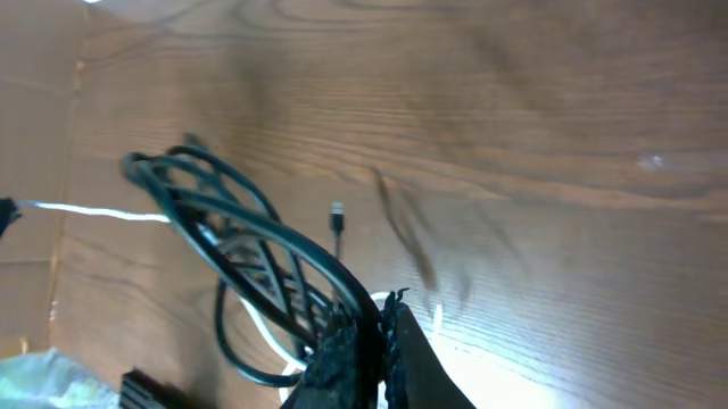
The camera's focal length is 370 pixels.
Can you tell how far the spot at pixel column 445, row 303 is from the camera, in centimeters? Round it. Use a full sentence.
The depth of the spot at pixel column 445, row 303 is 39 cm.
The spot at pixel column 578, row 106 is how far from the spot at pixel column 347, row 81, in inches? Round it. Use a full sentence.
The direct distance between the spot at pixel column 347, row 81 and the spot at pixel column 578, row 106 works out to 10 in.
